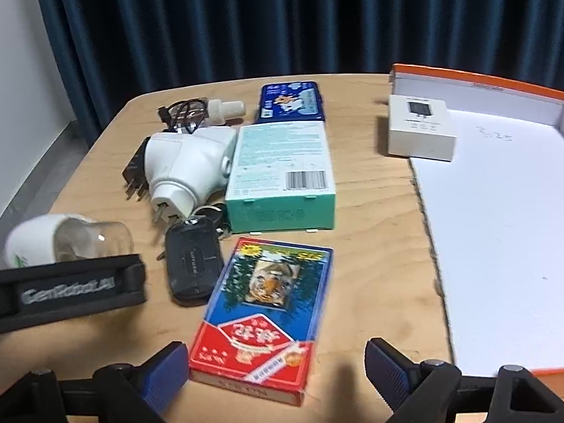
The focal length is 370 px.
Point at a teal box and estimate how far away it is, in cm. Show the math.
Pixel: (282, 173)
Endpoints: (228, 179), (332, 174)
Size in pixels = √((332 - 228)² + (179 - 174)²) = 104 px
True size ≈ 6.2 cm
Depth = focal length · true size / size in pixels = 370 · 6.2 / 104 = 22.1 cm
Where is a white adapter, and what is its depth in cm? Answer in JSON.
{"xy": [189, 160], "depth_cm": 22.2}
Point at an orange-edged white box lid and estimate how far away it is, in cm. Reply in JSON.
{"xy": [544, 229], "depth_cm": 20.5}
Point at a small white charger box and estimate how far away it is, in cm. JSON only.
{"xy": [421, 133], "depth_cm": 24.6}
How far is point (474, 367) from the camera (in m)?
0.15
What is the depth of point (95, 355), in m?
0.17
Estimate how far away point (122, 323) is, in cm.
18.3
